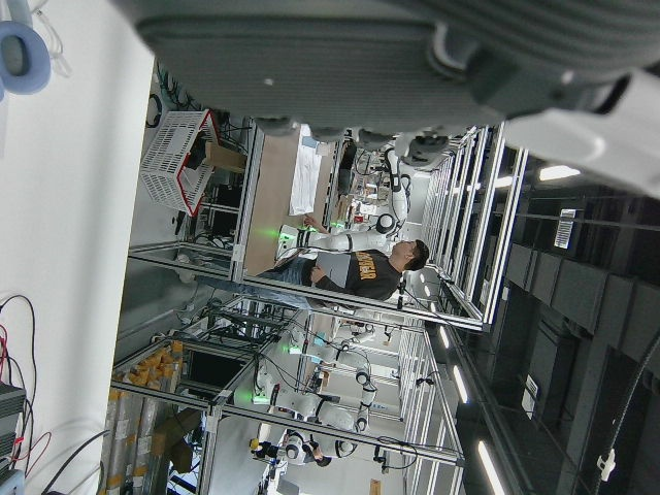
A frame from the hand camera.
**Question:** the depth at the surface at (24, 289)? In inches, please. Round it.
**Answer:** Relative to the camera, the surface at (24, 289) sits at a depth of 35 in.

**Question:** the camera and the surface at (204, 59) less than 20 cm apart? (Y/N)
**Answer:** Y.

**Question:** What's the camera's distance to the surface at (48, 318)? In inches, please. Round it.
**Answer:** Along the camera's viewing axis, the surface at (48, 318) is 37 in out.

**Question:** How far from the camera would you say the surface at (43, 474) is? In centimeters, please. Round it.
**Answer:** The surface at (43, 474) lies at roughly 98 cm from the camera.

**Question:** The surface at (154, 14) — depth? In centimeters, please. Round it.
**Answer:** The estimated depth of the surface at (154, 14) from the camera is 9 cm.

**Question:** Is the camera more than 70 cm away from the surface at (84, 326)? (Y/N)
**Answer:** Y.

